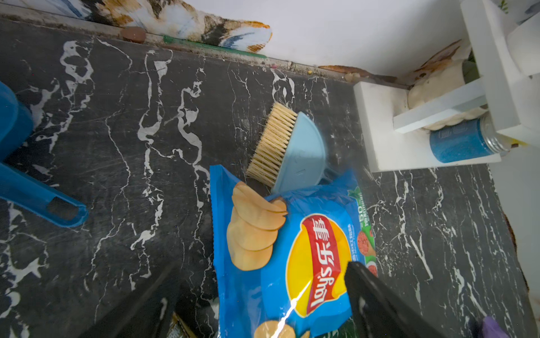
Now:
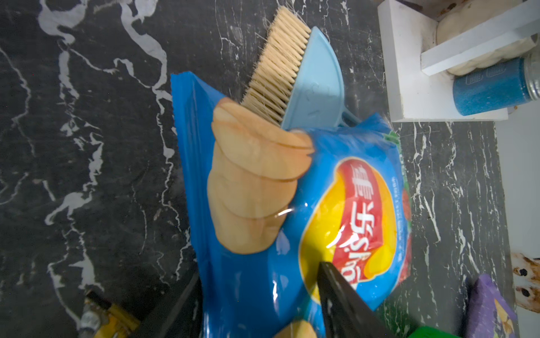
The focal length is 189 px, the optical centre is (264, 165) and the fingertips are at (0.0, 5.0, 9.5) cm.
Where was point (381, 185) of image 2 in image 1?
[336, 231]
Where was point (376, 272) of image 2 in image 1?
[339, 293]
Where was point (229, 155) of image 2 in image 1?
[241, 215]
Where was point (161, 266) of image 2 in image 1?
[192, 281]
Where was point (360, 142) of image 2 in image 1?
[324, 202]
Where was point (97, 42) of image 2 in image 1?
[164, 141]
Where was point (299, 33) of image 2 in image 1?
[288, 118]
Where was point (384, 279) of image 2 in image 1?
[345, 298]
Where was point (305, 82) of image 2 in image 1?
[293, 150]
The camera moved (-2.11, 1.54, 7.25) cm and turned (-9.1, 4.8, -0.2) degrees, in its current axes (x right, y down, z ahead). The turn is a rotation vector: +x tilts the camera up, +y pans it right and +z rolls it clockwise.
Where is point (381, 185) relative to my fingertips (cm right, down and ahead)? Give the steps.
In image 1: (336, 231)
Lens distortion: small
Without the rotation = (336, 231) rotated by (9.1, -4.8, 0.2) degrees = (316, 198)
Disparity in x = 316 - 381 = -65 px
Pixels from centre = 316 - 264 = 52 px
Depth = (focal length · move right - pixels from centre · move ahead) / disparity = (189 · (-2.11) - 52 · 7.25) / (-65) = (-398.79 - 377) / (-65) = -775.79 / (-65) = 11.9 cm
Right of the camera = (x - centre x) · depth / focal length = (381 - 264) · 11.9 / 189 = 7.4 cm
Down from the camera = (y - centre y) · depth / focal length = (185 - 165) · 11.9 / 189 = 1.3 cm
From the fingertips = (right, down, depth) - fingertips = (7.4, 1.3, 11.9) - (0.0, 5.0, 9.5) = (7.4, -3.7, 2.4) cm
Between the fingers? no
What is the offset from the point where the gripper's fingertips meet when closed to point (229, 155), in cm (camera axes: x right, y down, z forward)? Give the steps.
In image 1: (241, 215)
Lens distortion: small, but non-square pixels can throw off triangulation
Depth by eye ≈ 7.8 cm
Right of the camera = (x - centre x) · depth / focal length = (229 - 264) · 7.8 / 189 = -1.4 cm
Down from the camera = (y - centre y) · depth / focal length = (155 - 165) · 7.8 / 189 = -0.4 cm
From the fingertips = (right, down, depth) - fingertips = (-1.4, -0.4, 7.8) - (0.0, 5.0, 9.5) = (-1.4, -5.4, -1.7) cm
Between the fingers? no
